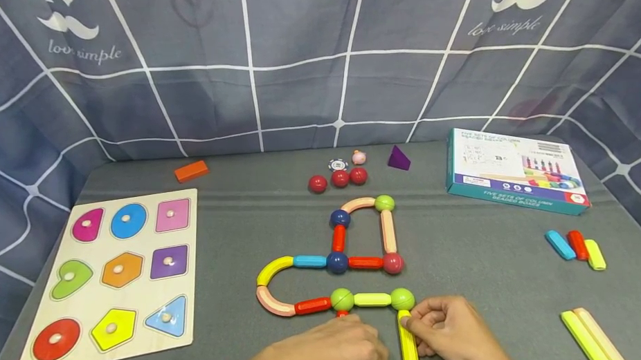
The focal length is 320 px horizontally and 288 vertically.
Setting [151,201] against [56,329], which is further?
[151,201]

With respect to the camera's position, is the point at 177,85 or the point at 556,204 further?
the point at 556,204

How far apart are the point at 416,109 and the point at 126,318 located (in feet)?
2.008

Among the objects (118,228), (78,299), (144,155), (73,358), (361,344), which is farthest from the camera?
(144,155)

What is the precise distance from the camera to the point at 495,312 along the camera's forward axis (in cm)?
47.0

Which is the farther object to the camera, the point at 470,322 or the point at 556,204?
the point at 556,204

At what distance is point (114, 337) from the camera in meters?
0.432

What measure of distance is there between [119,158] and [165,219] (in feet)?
0.724

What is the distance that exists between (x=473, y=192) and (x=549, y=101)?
0.264 meters

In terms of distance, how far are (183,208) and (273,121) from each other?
0.797ft

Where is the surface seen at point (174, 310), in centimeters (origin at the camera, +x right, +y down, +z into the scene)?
(-21.0, 20.8, 45.5)

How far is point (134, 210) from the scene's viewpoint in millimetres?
568

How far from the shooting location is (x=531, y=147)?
64.7 centimetres

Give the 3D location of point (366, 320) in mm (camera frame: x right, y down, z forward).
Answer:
(64, 220, 456)

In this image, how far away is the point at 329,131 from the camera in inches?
25.70

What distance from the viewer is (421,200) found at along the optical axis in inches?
23.73

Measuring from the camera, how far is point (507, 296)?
1.594ft

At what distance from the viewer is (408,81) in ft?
1.837

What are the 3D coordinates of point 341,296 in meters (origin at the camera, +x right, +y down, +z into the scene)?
(0.029, 0.182, 0.454)

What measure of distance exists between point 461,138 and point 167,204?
588 millimetres

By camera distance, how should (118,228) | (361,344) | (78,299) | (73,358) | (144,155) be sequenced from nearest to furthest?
(361,344) → (73,358) → (78,299) → (118,228) → (144,155)

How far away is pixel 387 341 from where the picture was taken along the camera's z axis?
1.450ft

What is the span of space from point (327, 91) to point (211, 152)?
0.904 feet
